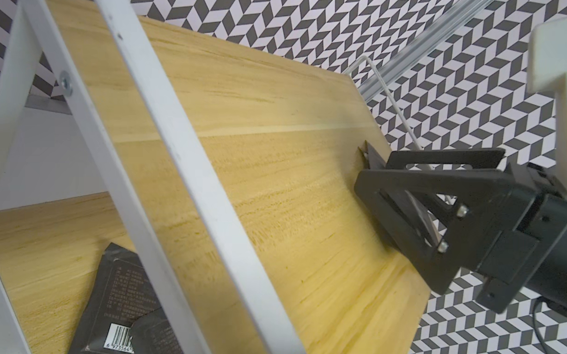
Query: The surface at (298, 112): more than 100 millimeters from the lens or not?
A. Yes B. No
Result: A
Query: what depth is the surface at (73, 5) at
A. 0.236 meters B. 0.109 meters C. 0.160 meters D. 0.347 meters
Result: B
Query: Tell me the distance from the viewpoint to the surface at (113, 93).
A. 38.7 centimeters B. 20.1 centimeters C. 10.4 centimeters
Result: C
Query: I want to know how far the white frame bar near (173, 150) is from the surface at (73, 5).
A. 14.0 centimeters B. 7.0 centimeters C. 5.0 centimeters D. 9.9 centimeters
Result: B
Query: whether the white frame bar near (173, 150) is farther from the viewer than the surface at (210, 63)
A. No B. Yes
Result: A
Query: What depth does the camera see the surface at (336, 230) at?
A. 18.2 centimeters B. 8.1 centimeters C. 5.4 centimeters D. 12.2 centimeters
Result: A
